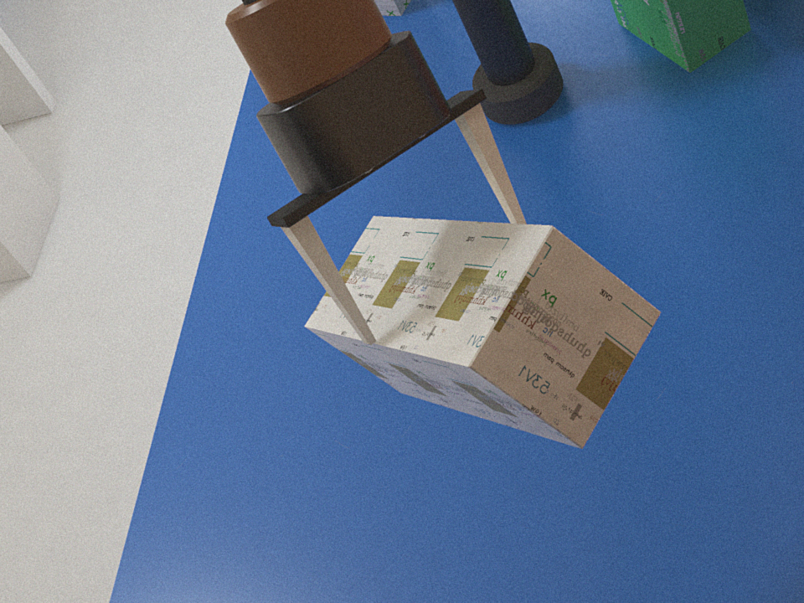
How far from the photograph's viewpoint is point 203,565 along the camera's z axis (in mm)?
1097

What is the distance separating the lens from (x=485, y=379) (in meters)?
0.664

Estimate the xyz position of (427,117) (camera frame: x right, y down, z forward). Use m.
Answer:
(0.013, -0.091, 0.721)

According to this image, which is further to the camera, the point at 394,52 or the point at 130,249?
the point at 130,249

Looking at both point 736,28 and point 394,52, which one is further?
point 736,28

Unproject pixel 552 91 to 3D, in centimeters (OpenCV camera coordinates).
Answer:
(13.2, -18.4, 127.1)

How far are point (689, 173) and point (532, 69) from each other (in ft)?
0.607

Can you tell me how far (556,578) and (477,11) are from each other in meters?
0.491

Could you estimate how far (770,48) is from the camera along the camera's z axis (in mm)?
1223

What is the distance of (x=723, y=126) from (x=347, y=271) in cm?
47.2

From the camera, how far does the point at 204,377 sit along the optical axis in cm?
123.0

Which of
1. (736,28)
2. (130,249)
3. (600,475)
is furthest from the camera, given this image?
(130,249)

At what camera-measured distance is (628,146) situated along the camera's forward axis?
1213 millimetres

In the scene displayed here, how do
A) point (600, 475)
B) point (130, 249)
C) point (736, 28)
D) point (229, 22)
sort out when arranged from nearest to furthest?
point (229, 22), point (600, 475), point (736, 28), point (130, 249)

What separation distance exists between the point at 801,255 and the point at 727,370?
0.113 metres

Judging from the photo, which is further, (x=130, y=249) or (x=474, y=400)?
(x=130, y=249)

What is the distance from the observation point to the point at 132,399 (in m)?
2.469

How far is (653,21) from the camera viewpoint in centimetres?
124.0

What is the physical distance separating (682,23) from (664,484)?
0.421 meters

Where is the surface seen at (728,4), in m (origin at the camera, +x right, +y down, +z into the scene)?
(0.274, -0.249, 1.219)

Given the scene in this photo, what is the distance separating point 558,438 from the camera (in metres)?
0.700

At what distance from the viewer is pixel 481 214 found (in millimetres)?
1228

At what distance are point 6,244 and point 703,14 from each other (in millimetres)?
1836
